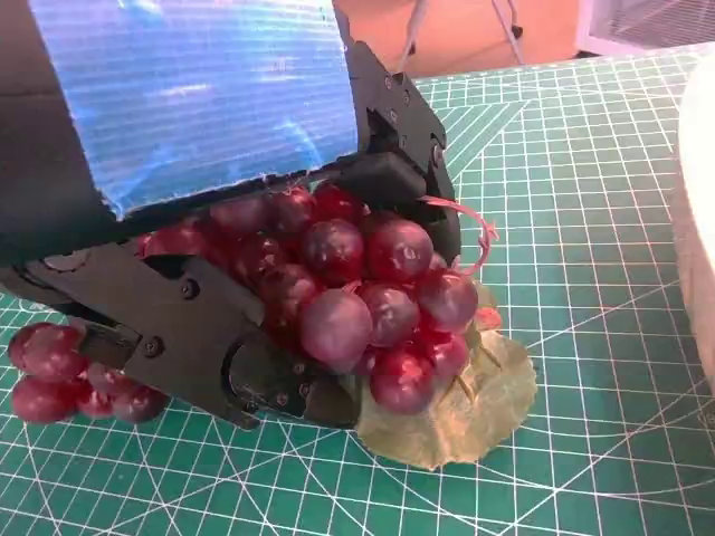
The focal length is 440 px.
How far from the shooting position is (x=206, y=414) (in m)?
0.147

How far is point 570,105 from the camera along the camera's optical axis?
22.5cm

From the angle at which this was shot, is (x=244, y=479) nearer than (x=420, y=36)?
Yes

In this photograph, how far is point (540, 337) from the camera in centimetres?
14.0

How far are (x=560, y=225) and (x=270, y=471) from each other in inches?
5.40

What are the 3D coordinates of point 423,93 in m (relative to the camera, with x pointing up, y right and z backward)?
(0.108, 0.041, -0.266)

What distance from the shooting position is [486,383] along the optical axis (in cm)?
11.6

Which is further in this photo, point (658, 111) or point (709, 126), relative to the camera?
point (658, 111)

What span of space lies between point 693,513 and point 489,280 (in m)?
0.084

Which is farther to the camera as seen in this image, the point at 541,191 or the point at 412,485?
the point at 541,191

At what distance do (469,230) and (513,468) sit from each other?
95 mm

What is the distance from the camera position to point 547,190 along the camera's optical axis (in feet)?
0.609

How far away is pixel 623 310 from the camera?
14.0 centimetres

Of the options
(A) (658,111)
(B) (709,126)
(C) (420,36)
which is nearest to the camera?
(B) (709,126)

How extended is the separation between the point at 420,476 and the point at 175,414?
0.085m

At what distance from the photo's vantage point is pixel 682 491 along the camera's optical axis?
10.5cm

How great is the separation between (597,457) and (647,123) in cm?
16.5

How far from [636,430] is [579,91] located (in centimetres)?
18.7

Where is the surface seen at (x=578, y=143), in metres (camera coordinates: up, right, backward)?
(0.060, 0.104, -0.203)

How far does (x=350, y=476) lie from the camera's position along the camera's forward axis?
0.123 m

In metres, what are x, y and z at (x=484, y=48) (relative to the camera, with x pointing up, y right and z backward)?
(1.052, 0.606, -2.057)

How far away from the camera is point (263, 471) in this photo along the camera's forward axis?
0.130 meters

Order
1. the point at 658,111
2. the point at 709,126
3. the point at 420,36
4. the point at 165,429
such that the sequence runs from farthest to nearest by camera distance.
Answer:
the point at 420,36
the point at 658,111
the point at 165,429
the point at 709,126
